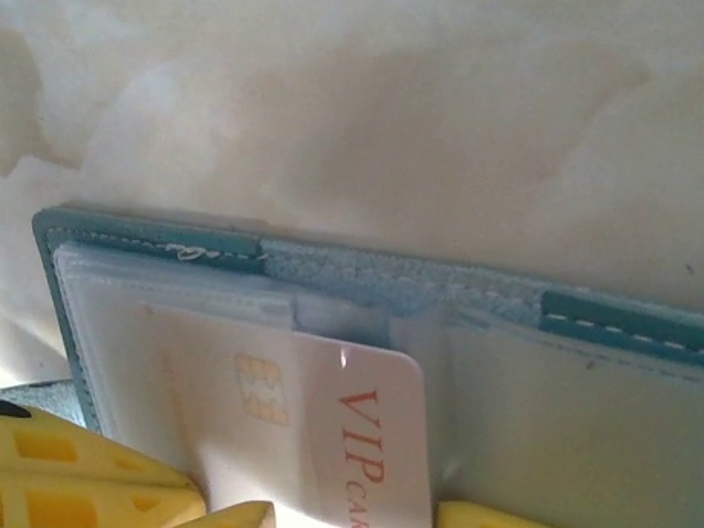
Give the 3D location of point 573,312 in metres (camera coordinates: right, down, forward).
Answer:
(0.026, 0.006, 0.070)

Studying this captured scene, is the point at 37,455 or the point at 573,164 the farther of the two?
the point at 37,455

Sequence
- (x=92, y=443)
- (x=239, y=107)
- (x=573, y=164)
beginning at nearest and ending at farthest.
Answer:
(x=573, y=164) → (x=239, y=107) → (x=92, y=443)

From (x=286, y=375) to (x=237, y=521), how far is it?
0.021 m

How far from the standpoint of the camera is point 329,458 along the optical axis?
0.089 m

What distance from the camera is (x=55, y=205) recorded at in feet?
0.394

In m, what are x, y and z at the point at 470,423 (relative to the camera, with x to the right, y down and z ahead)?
(0.016, 0.022, 0.082)

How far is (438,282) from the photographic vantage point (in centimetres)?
7.7

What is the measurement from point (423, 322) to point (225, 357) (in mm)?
34

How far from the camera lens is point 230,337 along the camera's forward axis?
0.305 ft

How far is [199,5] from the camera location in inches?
3.30

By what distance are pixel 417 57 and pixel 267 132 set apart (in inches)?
0.99

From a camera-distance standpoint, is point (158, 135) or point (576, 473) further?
point (158, 135)

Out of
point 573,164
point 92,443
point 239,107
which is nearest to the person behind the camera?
point 573,164

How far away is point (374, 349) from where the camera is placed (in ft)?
0.258

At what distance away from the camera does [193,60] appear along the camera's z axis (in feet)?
0.288

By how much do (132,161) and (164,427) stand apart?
0.049 m

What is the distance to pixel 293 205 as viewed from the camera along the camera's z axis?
0.087 meters

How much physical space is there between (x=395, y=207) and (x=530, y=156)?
0.061 ft

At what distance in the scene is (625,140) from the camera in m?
0.061

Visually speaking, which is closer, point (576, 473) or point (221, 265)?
point (576, 473)

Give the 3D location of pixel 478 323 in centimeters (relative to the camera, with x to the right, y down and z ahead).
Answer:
(1.6, 0.8, 7.6)
